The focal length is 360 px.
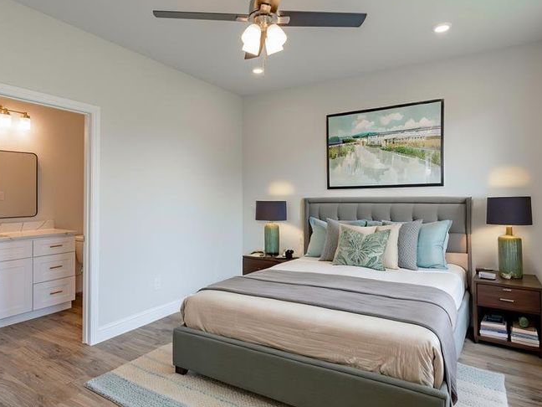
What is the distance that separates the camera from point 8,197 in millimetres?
4331

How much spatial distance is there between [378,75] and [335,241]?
6.53 feet

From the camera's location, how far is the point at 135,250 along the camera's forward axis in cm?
363

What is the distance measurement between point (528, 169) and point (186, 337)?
3.39 metres

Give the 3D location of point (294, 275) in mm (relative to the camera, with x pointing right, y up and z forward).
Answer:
(196, -603, 3053)

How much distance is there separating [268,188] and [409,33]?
2.55 metres

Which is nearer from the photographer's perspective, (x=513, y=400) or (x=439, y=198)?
(x=513, y=400)

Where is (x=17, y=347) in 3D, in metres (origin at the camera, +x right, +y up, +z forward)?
(-2.24, -1.27, 3.17)

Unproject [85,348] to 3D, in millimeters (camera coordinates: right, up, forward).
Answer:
(-1627, -1268, 3154)

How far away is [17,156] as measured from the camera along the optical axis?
4418 millimetres

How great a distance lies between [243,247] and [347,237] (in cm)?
207

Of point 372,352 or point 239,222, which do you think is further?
point 239,222

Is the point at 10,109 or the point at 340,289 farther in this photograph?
the point at 10,109

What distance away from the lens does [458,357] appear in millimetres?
2992

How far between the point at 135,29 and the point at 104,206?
5.27 feet

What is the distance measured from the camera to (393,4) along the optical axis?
8.78 ft

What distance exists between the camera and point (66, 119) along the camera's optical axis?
4.63 m

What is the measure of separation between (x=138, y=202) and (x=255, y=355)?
81.7 inches

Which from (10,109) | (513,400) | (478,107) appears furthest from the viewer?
(10,109)

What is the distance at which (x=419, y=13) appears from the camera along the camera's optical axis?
2816 mm

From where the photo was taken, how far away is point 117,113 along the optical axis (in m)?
3.41

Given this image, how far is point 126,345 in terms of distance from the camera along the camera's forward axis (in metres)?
3.23

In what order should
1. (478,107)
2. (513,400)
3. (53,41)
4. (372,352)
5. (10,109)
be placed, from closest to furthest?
(372,352), (513,400), (53,41), (478,107), (10,109)
